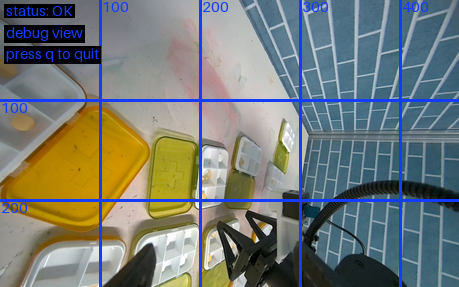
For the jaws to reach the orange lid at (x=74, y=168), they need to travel 13.7 cm left, 1.1 cm up and 6.3 cm forward.
